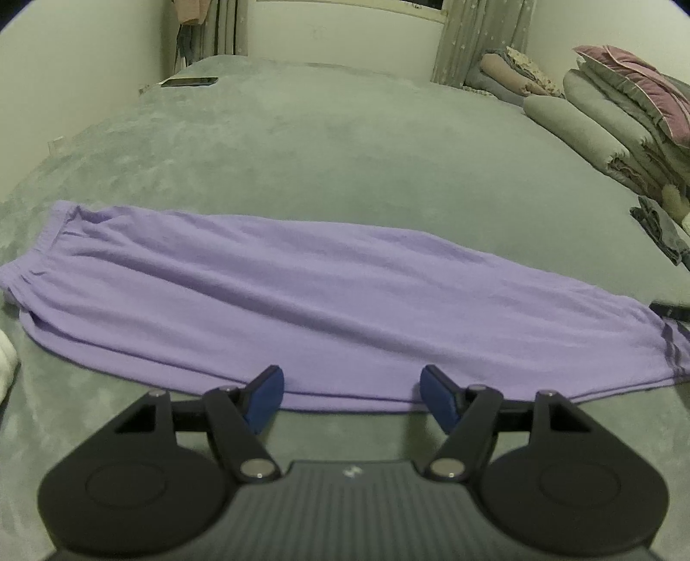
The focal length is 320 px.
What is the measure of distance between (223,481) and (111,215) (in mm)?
269

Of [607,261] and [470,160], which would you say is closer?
[607,261]

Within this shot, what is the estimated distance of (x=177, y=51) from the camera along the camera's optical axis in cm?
144.2

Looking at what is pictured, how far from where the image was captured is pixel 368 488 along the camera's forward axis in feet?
0.183

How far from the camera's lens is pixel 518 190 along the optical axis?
0.409m

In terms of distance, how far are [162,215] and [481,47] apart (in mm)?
2606

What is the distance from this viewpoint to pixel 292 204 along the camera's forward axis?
281mm

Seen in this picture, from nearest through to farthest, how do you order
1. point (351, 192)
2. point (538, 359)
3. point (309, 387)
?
point (309, 387) → point (538, 359) → point (351, 192)

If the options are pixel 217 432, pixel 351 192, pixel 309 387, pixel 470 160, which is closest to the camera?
pixel 217 432

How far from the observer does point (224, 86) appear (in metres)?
0.642

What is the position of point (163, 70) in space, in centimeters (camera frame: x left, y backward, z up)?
(133.0, -153.6, 158.3)

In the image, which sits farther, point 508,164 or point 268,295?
point 508,164

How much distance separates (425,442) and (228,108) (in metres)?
0.602

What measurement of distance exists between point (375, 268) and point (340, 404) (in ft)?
0.343

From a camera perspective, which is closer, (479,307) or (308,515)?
(308,515)

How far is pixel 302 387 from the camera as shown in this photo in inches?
6.26

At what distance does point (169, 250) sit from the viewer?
208mm

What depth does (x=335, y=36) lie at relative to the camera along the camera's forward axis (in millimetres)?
1743

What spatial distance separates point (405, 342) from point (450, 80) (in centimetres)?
250.0

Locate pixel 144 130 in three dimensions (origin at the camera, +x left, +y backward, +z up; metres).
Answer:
(0.334, -0.382, 0.264)

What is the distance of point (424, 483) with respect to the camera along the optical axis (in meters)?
0.057

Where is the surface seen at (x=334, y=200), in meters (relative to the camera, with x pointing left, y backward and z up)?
(0.018, -0.296, 0.092)

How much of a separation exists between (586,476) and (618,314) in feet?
0.948
